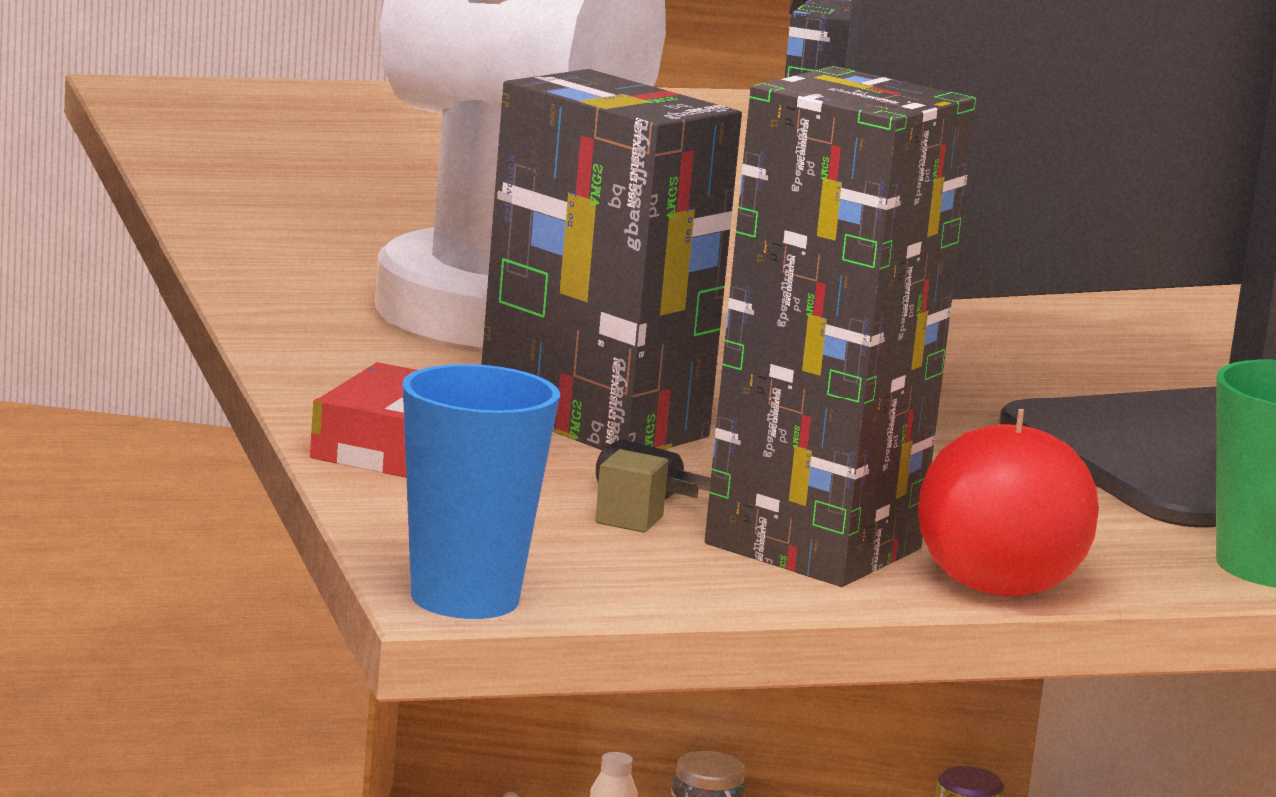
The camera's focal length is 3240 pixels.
1. Out of the cup near (474,483) and the box near (612,252), which is closer in? Format: JSON
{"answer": "cup"}
2. Depth to the block near (631,490), please. (in feet) Format: JSON
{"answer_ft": 4.8}
3. Find how much deeper point (295,61) is than point (421,526) in this image. (in feet) Format: JSON
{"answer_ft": 9.6}
